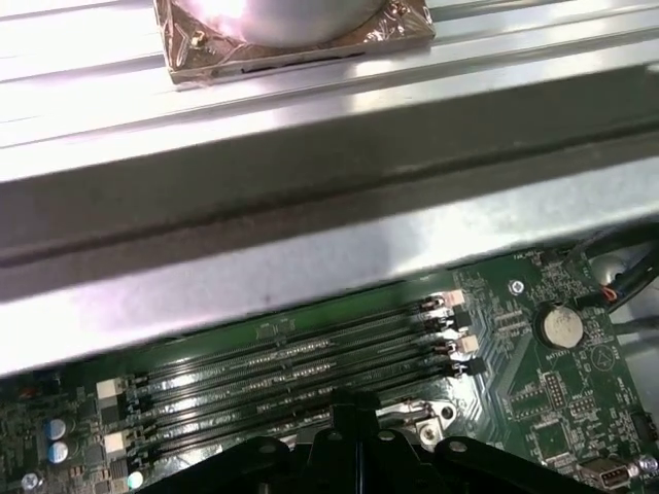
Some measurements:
Need depth of the spot at pixel (76, 378) from the camera. A rough figure will do. 176 millimetres
Is the spot at pixel (200, 104) in excess of 100 millimetres from the lens? Yes
How much distance separates the camera from the spot at pixel (116, 58)? A rough figure will do. 234 millimetres
is the spot at pixel (25, 15) nearer to camera compared to the spot at pixel (573, 432) No
In terms of distance from the camera, does the spot at pixel (180, 348) exceed the spot at pixel (249, 23)? No
how far the spot at pixel (116, 58) from the spot at pixel (200, 104)
A rough figure will do. 57 millimetres
Based on this photo, what's the distance between the spot at pixel (180, 348) and the spot at pixel (25, 15)? A rough figure will do. 217 millimetres
